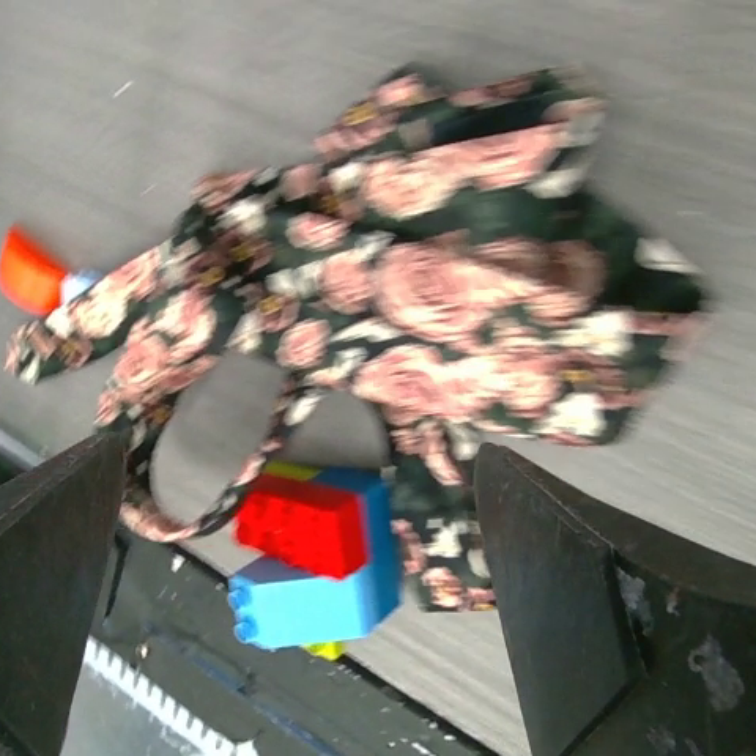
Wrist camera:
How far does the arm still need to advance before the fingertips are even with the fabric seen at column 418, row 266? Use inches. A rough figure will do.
4
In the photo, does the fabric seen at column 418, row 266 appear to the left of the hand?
nope
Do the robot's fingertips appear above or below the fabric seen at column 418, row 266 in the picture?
below
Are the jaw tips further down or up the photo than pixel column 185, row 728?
up
